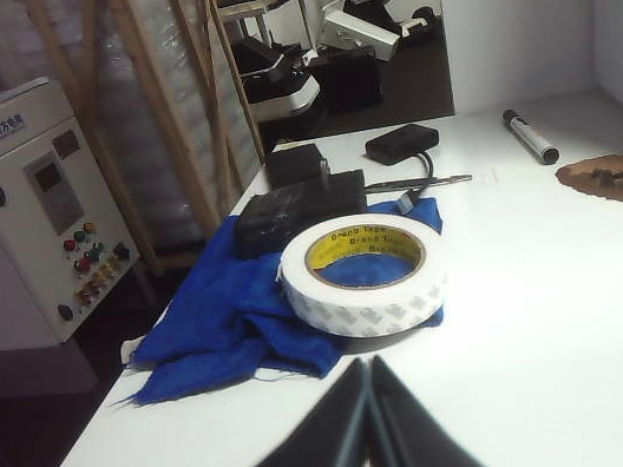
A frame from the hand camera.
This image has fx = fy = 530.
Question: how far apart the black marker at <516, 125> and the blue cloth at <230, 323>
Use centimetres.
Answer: 39.0 centimetres

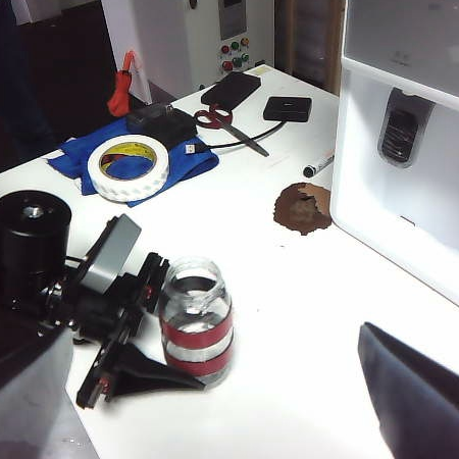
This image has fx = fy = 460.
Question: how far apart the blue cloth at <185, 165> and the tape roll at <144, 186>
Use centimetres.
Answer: 7.8 centimetres

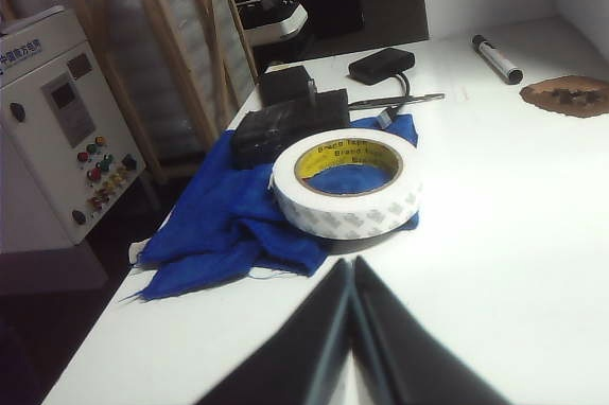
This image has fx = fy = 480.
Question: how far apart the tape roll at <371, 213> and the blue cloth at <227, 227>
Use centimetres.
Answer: 12.8 centimetres

